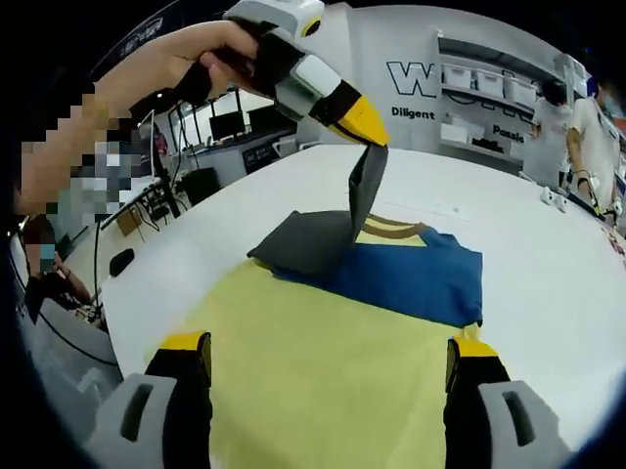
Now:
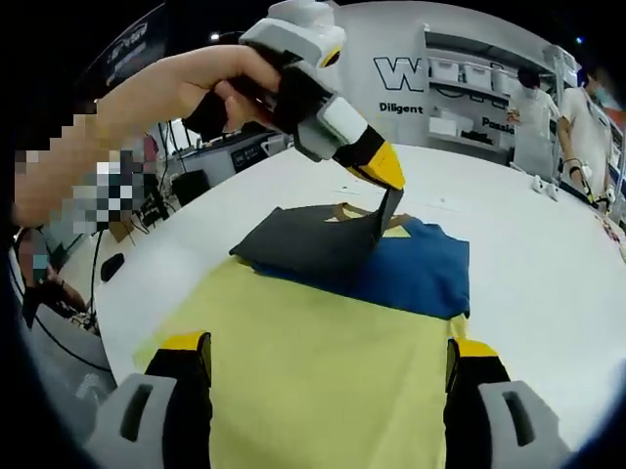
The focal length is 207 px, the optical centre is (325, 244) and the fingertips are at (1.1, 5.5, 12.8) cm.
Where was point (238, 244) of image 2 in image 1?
[256, 247]
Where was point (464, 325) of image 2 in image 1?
[477, 334]
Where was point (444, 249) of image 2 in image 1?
[459, 259]
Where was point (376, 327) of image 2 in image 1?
[390, 335]
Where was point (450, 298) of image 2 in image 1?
[464, 307]
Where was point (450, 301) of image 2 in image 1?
[464, 310]
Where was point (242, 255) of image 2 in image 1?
[261, 258]
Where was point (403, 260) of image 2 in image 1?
[419, 268]
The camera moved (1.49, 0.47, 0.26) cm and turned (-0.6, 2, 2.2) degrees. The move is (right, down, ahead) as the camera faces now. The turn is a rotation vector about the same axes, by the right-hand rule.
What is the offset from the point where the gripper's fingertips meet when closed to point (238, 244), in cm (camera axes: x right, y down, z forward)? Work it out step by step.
Match in image 1: (256, 247)
Lens distortion: small
Corrected for the turn = (256, 247) rotated by (0.6, -2, -2.2) degrees = (248, 248)
Parallax in x = 248 − 238 = 10 px
Pixels from centre = 248 − 325 = -77 px
Depth = (focal length × move right − pixels from centre × move ahead) ÷ parallax = (207 × 1.49 − (-77) × 0.26) ÷ 10 = (308.43 − (-20.02)) ÷ 10 = 328.45 ÷ 10 = 32.8 cm
Right of the camera ≈ -14.7 cm
Down from the camera ≈ 0.0 cm
From the fingertips = (right, down, depth) − fingertips = (-14.7, 0.0, 32.8) − (1.1, 5.5, 12.8) = (-15.8, -5.5, 20.0) cm
Between the fingers? no
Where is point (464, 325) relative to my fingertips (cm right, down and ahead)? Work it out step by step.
Match in image 1: (477, 334)
Lens distortion: too large to triangulate
Estimated depth ≈ 16.6 cm
Right of the camera ≈ 14.4 cm
Down from the camera ≈ 8.4 cm
From the fingertips = (right, down, depth) − fingertips = (14.4, 8.4, 16.6) − (1.1, 5.5, 12.8) = (13.3, 2.9, 3.8) cm
Between the fingers? no
